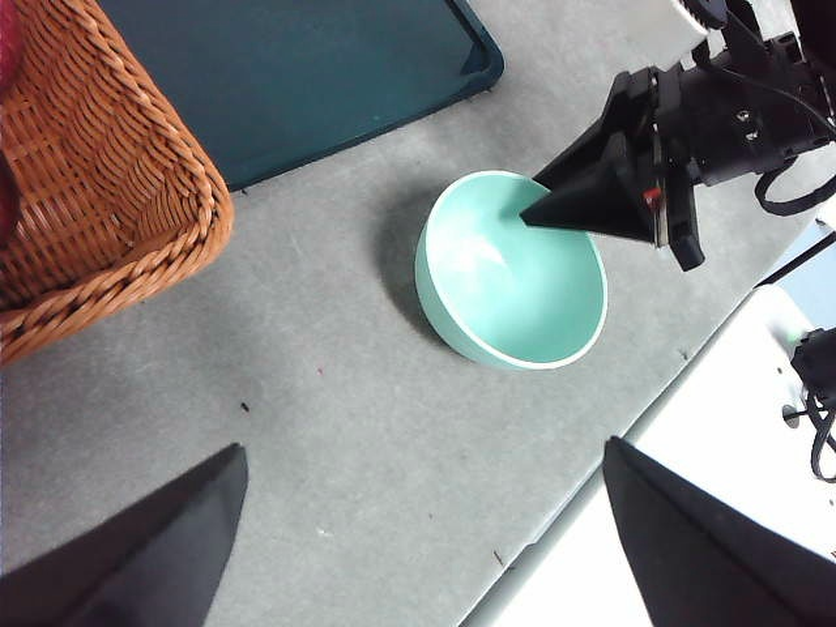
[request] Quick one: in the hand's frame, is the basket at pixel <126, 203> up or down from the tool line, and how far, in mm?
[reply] up: 21 millimetres
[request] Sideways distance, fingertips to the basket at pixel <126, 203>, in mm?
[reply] left: 145 millimetres
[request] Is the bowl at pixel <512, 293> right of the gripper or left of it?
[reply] right
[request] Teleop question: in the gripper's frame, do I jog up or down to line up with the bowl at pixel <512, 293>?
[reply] down
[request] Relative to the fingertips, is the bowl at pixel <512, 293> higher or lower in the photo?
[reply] higher
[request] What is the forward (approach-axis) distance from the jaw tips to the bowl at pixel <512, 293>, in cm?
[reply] 26.0 centimetres
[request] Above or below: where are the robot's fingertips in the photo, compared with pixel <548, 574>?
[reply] above
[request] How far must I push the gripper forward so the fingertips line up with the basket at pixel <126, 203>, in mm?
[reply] 180 millimetres
